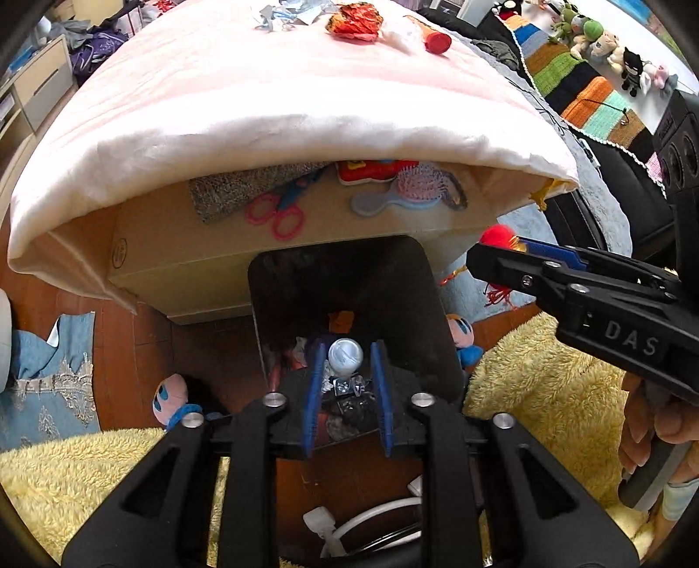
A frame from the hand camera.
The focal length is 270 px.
1. Compute the depth difference, the surface at (221, 386) minus the surface at (124, 256). Reply in plain English.
It's 18.4 cm deeper.
2. Please tell me the depth of the surface at (569, 237) as seen from the camera. Reply in plain English.
Close to 68.5 cm.
3. Estimate the distance that separates the surface at (569, 237) and the surface at (227, 169). Reply in plain English.
About 99.0 cm apart.
4. Using depth, how far is the surface at (124, 256) from the surface at (176, 371)? Reply in plain English.
roughly 26.0 cm
5. Assess if the surface at (526, 195) is at a larger distance from the camera than the surface at (176, 371). Return a boolean.
false
